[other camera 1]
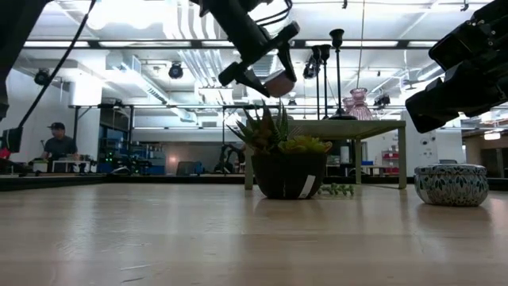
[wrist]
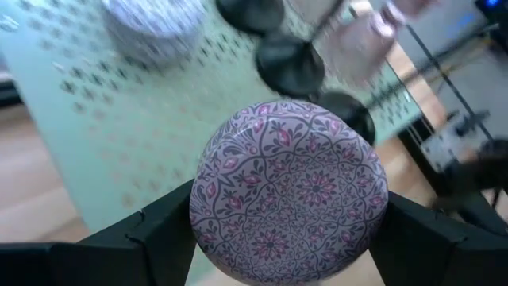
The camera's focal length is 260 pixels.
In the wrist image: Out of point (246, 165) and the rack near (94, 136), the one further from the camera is the rack near (94, 136).
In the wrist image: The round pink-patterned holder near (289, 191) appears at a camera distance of 78 millimeters.
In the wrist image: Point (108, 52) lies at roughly 179 millimeters from the camera.
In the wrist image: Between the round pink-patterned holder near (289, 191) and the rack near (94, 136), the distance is 136 millimeters.
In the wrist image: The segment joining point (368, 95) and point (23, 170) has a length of 365 millimeters.
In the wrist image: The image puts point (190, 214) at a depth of 80 millimeters.
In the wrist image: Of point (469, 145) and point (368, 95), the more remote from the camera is point (469, 145).
